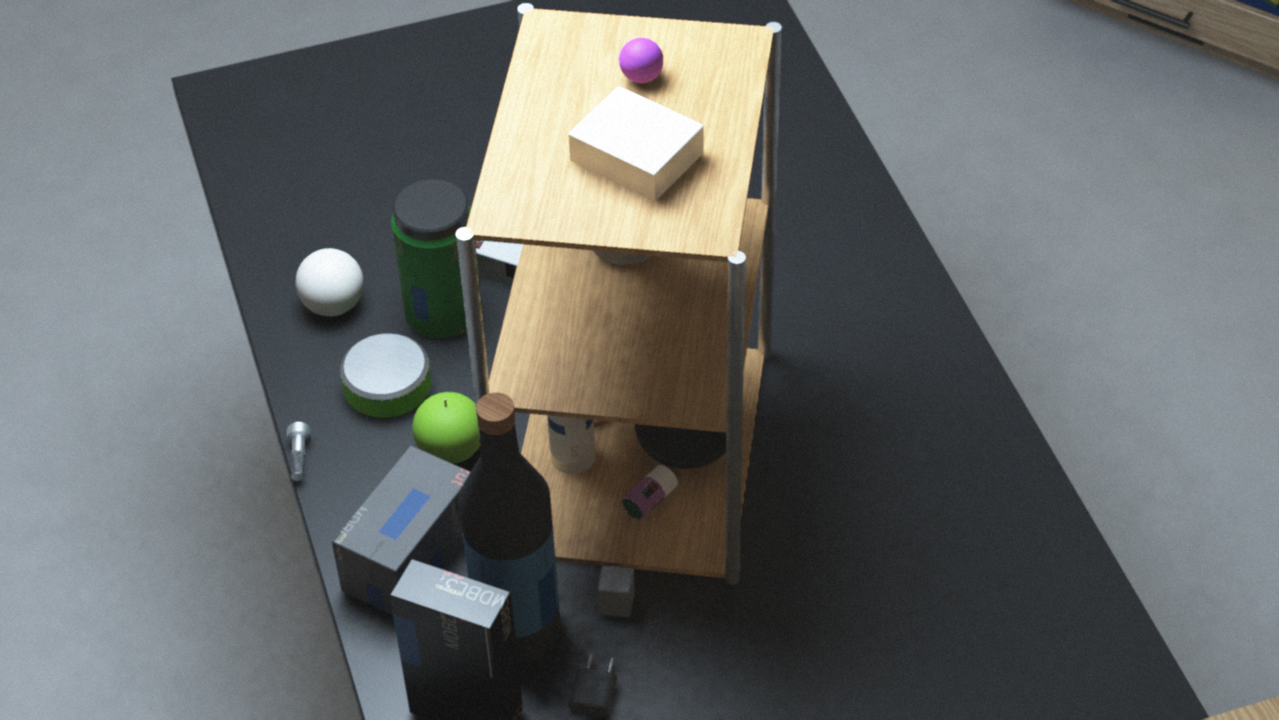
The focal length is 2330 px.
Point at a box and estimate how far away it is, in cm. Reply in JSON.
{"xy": [401, 527], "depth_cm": 205.3}
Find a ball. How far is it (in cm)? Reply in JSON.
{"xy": [640, 59], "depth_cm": 190.0}
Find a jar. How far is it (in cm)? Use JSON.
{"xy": [431, 256], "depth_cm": 220.9}
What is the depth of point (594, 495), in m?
2.159
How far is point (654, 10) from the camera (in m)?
2.630
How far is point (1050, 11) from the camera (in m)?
3.819
